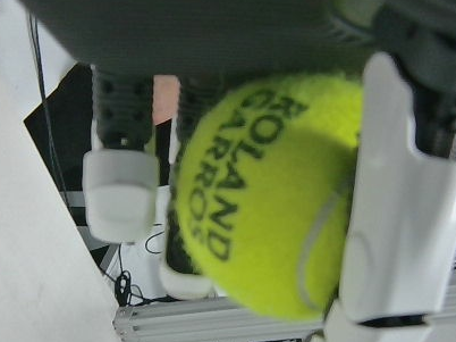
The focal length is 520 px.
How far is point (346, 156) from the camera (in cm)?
9.9
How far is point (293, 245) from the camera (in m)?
0.101
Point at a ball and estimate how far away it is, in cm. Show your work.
Position in the image: (269, 192)
Opposite edges: (248, 307), (276, 73)
Size in the image = sqrt((276 - 248)**2 + (307 - 73)**2) = 236 px
Physical size ~ 4.9 cm
Depth = focal length * physical size / size in the image = 520 * 4.9 / 236 = 10.8 cm
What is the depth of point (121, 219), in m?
0.137
